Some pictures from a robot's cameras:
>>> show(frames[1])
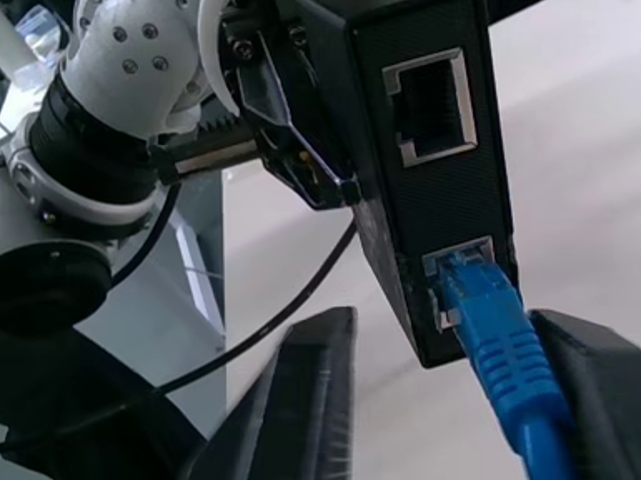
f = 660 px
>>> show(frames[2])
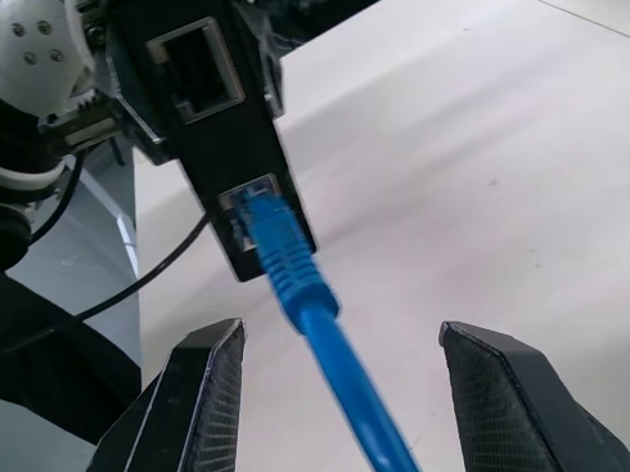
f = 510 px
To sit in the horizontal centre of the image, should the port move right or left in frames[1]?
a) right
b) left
b

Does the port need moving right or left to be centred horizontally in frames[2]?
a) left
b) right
b

